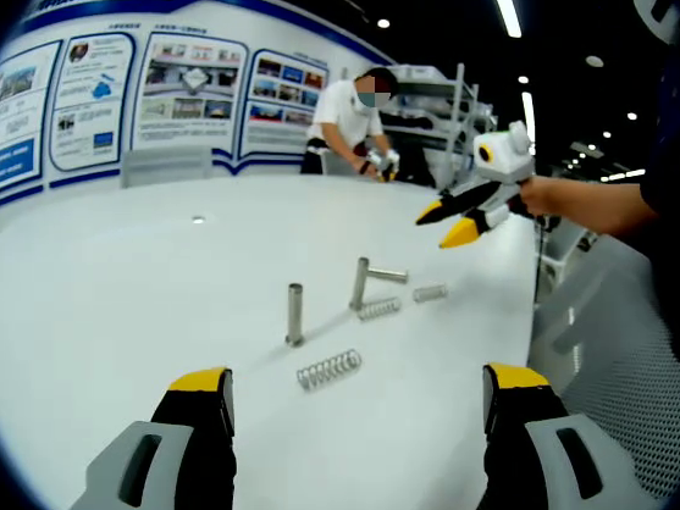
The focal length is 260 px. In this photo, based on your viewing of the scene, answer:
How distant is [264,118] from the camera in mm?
2143

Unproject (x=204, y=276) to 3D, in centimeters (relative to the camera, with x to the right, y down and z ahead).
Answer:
(-17.4, 2.8, 30.0)

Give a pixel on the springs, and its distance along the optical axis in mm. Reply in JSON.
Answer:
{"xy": [430, 294], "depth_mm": 324}

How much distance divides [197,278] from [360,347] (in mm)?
216

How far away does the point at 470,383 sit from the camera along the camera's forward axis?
19.1 cm

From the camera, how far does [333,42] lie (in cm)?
219.2

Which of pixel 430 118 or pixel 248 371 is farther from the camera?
pixel 430 118

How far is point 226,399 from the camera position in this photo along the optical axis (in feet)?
0.278

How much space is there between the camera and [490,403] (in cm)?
7.5

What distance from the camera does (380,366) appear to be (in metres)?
0.209

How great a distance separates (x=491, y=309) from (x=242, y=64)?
2.488 m

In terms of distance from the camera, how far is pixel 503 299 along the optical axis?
0.343 metres

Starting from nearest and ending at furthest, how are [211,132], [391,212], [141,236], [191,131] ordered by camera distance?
[141,236]
[391,212]
[191,131]
[211,132]

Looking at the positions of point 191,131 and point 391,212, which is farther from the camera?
point 191,131

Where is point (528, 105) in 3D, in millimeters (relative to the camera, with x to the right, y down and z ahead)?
(3252, -2612, 3051)

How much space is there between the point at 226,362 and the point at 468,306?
0.974 feet

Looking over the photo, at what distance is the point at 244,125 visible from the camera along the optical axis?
6.681ft

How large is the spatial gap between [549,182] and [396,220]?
454mm
